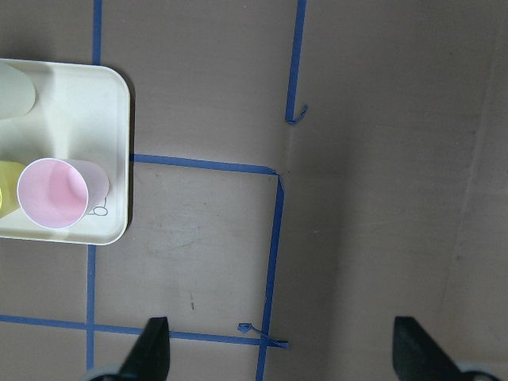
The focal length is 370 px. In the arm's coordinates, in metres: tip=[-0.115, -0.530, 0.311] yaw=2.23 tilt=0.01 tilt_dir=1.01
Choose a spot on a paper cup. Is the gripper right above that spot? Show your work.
Paper cup: pixel (59, 190)
Spot straight below the gripper: (266, 205)
Gap right in the image ~ -0.255 m
Gap up in the image ~ 0.028 m
Image right, in the arm's axes = (cos(yaw), sin(yaw)) = (cos(2.23), sin(2.23)) = (-0.612, 0.790)
Image up, in the arm's axes = (-sin(yaw), cos(yaw)) = (-0.790, -0.612)
Move = gap right * image right + gap up * image up = -0.255 * (-0.612, 0.790) + 0.028 * (-0.790, -0.612) = (0.134, -0.219) m
New position = tip + move = (-0.115, -0.530) + (0.134, -0.219) = (0.019, -0.749) m
Length of the move = sqrt(0.134**2 + (-0.219)**2) = 0.257 m
Lined up (within 0.02 m)? 0.257 >= 0.02, so no
